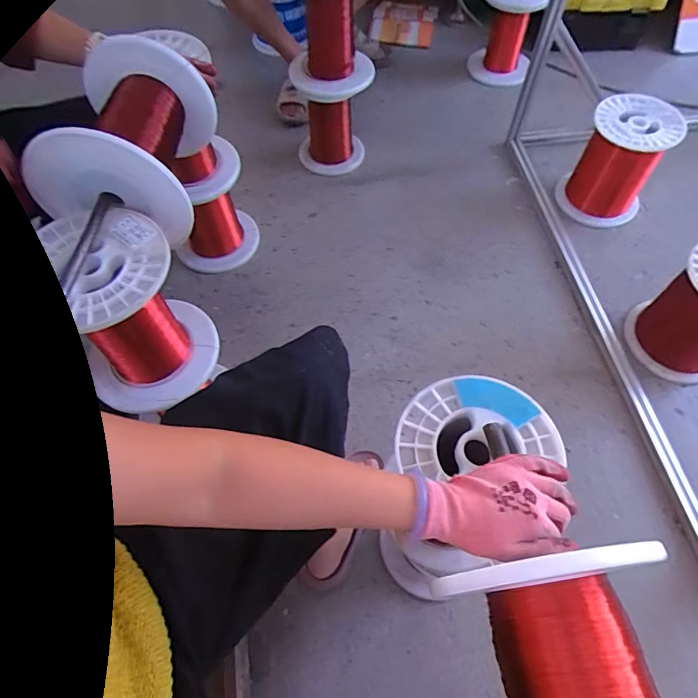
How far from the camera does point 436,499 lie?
0.409m

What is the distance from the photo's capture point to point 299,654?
30.07 inches

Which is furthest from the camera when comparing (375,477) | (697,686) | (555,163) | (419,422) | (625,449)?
(555,163)

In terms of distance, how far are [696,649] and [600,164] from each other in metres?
1.003

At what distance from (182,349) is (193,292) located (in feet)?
1.277

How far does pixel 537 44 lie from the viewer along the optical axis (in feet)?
3.868

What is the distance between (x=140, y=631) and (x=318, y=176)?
3.919ft

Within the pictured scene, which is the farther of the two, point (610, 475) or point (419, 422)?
point (610, 475)

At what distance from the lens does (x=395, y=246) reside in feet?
3.898

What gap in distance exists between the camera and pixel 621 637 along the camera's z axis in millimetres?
352

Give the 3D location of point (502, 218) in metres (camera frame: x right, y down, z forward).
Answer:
(0.405, -0.346, 1.234)

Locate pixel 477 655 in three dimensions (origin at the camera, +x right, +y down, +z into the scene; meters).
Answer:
(0.208, 0.497, 0.756)

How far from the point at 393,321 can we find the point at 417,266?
181mm

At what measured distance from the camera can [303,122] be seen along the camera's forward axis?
144.7 centimetres

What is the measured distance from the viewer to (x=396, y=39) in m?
1.600

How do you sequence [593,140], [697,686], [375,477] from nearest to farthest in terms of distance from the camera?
[375,477] < [697,686] < [593,140]

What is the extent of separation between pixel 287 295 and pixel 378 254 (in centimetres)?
25.1

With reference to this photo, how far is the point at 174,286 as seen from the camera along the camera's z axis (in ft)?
3.756

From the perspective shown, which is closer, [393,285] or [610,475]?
[610,475]

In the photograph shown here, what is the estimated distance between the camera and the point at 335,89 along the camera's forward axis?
112.6 centimetres

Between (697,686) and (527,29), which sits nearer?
(697,686)

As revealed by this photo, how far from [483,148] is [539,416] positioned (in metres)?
1.073

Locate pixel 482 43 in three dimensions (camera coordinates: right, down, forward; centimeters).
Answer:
(44.9, -102.6, 156.5)
